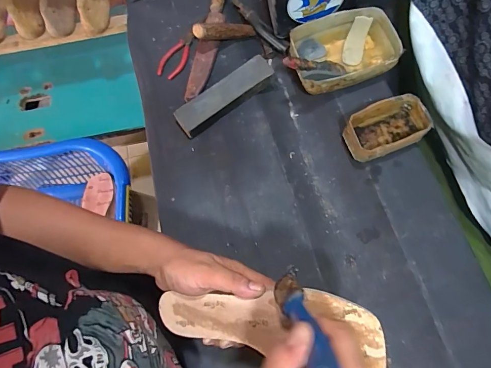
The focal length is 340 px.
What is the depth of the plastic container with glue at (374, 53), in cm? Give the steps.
Endpoints: (296, 73), (400, 39)
Physical size: about 19.9 cm
Size in pixels = sqrt((400 - 296)^2 + (73 - 39)^2) = 109 px
Distance = focal length * physical size / size in pixels = 340 * 19.9 / 109 = 62.1 cm
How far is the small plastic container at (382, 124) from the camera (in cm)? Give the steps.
Endpoints: (345, 143), (426, 109)
Physical size: about 15.0 cm
Size in pixels = sqrt((426 - 345)^2 + (143 - 109)^2) = 88 px
Distance = focal length * physical size / size in pixels = 340 * 15.0 / 88 = 58.0 cm
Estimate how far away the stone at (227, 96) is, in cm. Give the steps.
Endpoints: (179, 126), (267, 60)
Physical size: about 20.4 cm
Size in pixels = sqrt((267 - 179)^2 + (126 - 60)^2) = 110 px
Distance = focal length * physical size / size in pixels = 340 * 20.4 / 110 = 63.1 cm
